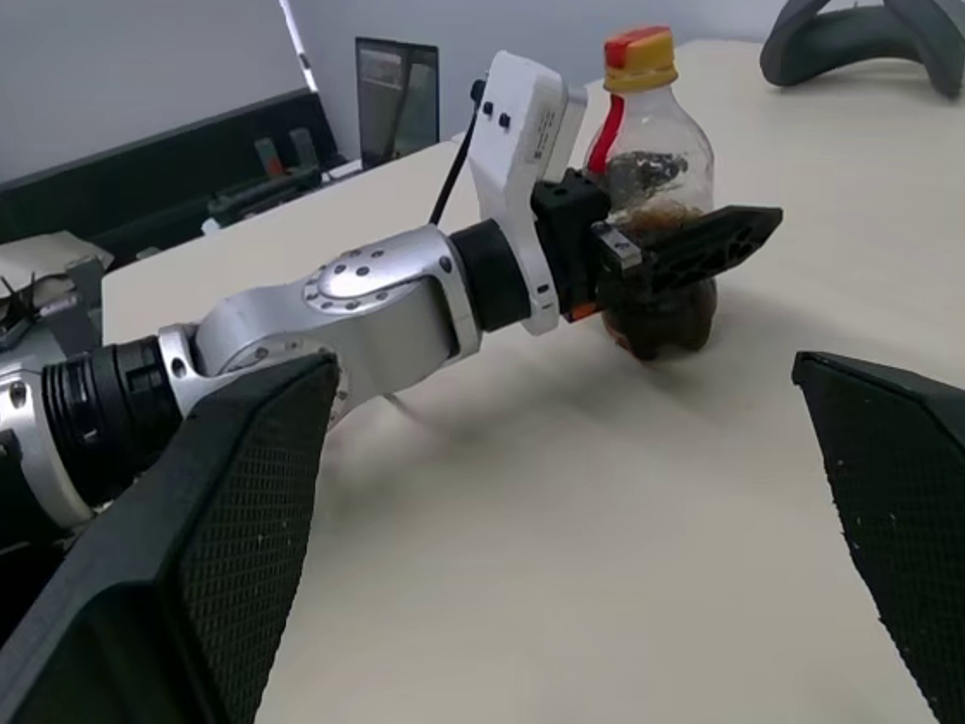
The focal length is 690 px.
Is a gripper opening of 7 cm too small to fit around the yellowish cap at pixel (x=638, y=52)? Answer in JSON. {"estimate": false}
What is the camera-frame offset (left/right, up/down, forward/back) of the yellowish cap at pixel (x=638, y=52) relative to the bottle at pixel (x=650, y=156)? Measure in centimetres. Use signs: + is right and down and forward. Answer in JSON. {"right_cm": -0.9, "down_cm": -3.9, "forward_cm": -1.8}
